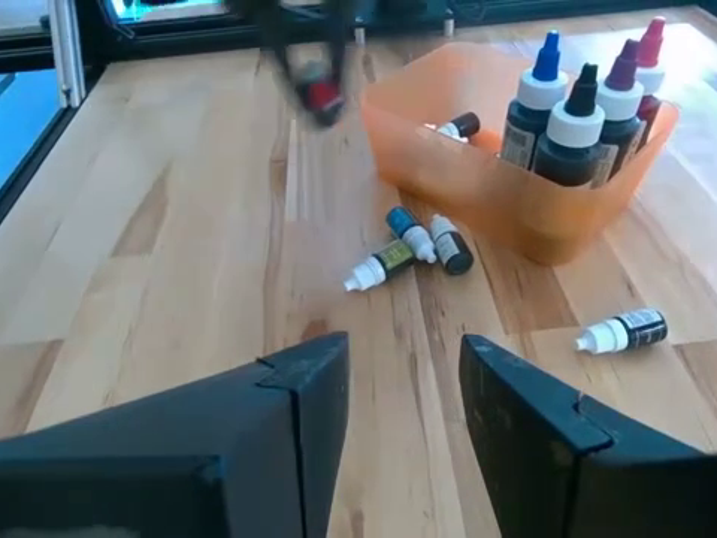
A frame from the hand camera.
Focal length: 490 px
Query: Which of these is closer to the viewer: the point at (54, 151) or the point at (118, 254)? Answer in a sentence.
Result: The nearer one is the point at (118, 254).
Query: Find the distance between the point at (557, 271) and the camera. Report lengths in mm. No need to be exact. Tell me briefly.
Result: 306 mm from the camera.
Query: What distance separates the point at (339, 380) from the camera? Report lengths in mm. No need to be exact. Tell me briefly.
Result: Somewhere near 92 mm.
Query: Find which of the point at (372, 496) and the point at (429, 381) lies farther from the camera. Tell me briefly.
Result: The point at (429, 381), I'd say.
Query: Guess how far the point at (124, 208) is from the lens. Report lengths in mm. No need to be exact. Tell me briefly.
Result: Maybe 389 mm.
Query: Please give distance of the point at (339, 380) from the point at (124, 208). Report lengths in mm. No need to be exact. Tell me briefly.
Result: Best guess: 356 mm.
